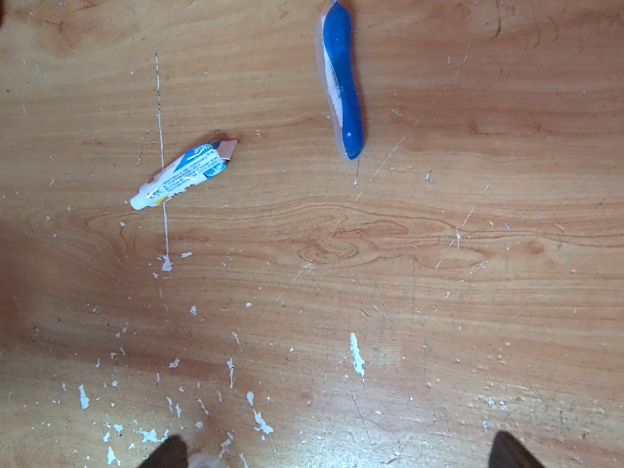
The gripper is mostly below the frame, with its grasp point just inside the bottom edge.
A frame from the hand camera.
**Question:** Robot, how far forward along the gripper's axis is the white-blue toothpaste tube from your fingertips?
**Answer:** 21.1cm

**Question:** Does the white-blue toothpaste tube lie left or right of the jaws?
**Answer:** Left

